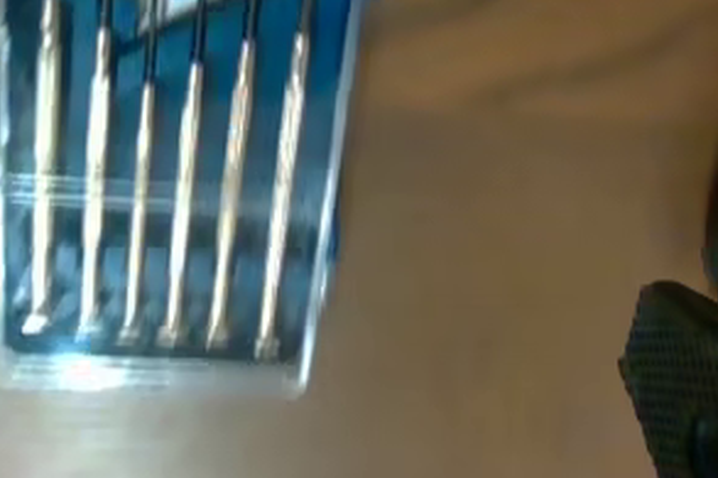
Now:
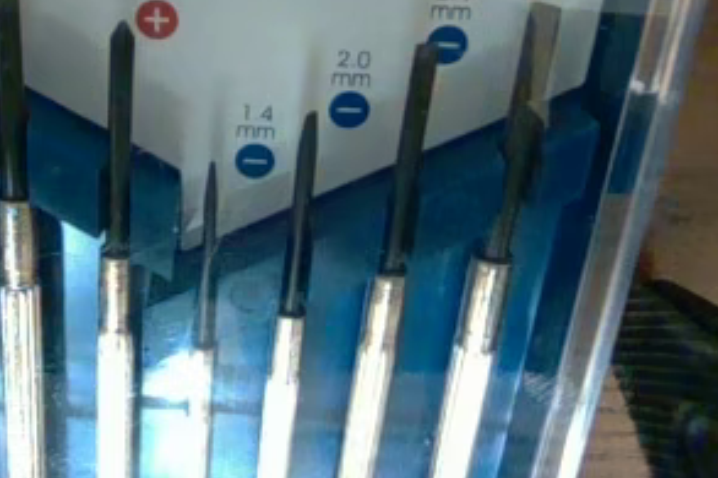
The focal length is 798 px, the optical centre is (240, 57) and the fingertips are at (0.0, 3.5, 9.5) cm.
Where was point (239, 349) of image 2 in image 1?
[170, 84]
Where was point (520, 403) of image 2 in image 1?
[322, 122]
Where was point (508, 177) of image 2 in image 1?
out of view
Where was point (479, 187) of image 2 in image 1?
out of view
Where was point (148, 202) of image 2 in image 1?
out of view
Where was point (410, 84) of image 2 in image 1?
out of view
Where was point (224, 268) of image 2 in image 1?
[161, 39]
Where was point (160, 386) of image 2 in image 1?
[125, 107]
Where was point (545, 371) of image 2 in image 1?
[329, 99]
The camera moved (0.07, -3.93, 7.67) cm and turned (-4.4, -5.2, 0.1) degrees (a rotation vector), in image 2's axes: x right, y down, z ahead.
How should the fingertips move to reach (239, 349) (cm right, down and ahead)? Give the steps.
Match in image 1: (170, 84)
Lens distortion: small
With the camera's turn undone = (170, 84) rotated by (4.4, 5.2, -0.1) degrees = (243, 23)
Shift in y = 23 - 349 = -326 px
Pixels from centre = 23 - 57 = -34 px
Depth = (focal length * move down - pixels from centre * move ahead) / shift = (798 * (-3.93) - (-34) * 7.67) / (-326) = (-3136.14 - (-260.78)) / (-326) = -2875.36 / (-326) = 8.8 cm
Right of the camera = (x - centre x) * depth / focal length = (239 - 240) * 8.8 / 798 = 0.0 cm
Down from the camera = (y - centre y) * depth / focal length = (349 - 57) * 8.8 / 798 = 3.2 cm
From the fingertips = (right, down, depth) - fingertips = (0.0, 3.2, 8.8) - (0.0, 3.5, 9.5) = (0.0, -0.3, -0.7) cm
Is that point where the fingertips would close? yes
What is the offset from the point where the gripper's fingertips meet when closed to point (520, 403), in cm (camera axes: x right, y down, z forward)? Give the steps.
Match in image 1: (322, 122)
Lens distortion: small
With the camera's turn undone = (322, 122) rotated by (4.4, 5.2, -0.1) degrees = (396, 61)
Shift in y = 61 - 403 = -342 px
Pixels from centre = 61 - 57 = 4 px
Depth = (focal length * move down - pixels from centre * move ahead) / shift = (798 * (-3.93) - 4 * 7.67) / (-342) = (-3136.14 - 30.68) / (-342) = -3166.82 / (-342) = 9.3 cm
Right of the camera = (x - centre x) * depth / focal length = (520 - 240) * 9.3 / 798 = 3.3 cm
Down from the camera = (y - centre y) * depth / focal length = (403 - 57) * 9.3 / 798 = 4.0 cm
From the fingertips = (right, down, depth) - fingertips = (3.3, 4.0, 9.3) - (0.0, 3.5, 9.5) = (3.3, 0.5, -0.2) cm
Is that point where the fingertips would close? maybe
